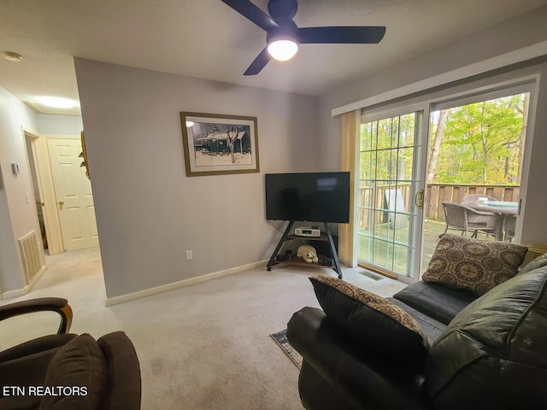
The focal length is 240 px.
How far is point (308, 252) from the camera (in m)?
3.359
